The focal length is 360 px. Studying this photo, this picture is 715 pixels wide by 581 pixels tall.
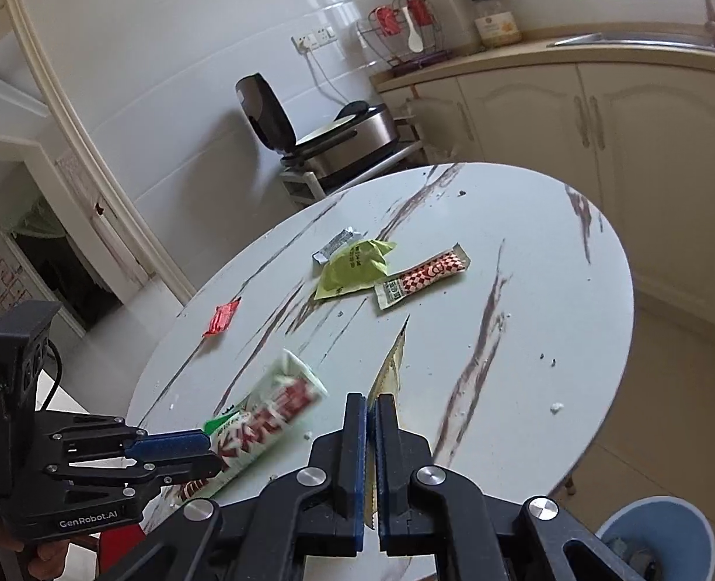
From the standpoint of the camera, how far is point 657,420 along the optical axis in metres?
0.596

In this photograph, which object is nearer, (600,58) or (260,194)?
(600,58)

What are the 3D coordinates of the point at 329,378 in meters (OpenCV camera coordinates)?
(-0.020, 0.062, 0.246)

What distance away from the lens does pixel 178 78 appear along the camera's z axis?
2.992 ft

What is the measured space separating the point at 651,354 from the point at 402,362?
0.925 meters

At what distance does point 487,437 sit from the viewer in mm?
160

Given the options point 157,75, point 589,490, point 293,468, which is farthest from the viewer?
point 157,75

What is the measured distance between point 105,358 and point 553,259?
10.934 ft

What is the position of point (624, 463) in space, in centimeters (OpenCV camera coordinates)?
(61.2, 38.2, 57.7)

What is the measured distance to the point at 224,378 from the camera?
0.306m

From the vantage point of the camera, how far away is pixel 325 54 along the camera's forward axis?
1093 mm

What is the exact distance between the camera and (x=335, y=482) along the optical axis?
0.076 meters

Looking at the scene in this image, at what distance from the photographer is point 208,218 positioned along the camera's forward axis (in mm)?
1098

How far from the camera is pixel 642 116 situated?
1.697ft

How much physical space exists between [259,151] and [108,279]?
9.215 feet

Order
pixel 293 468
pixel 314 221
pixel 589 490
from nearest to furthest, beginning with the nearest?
pixel 293 468, pixel 314 221, pixel 589 490

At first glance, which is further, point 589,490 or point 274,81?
point 274,81

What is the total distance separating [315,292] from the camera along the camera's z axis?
0.350 metres

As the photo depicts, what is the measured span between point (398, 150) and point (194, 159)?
0.652 metres

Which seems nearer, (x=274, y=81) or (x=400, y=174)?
(x=400, y=174)

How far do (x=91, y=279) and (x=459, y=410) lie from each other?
422.4 centimetres

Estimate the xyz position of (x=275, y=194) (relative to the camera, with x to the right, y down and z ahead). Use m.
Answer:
(-0.281, -0.330, 1.177)

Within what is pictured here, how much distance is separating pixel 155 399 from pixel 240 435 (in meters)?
0.204
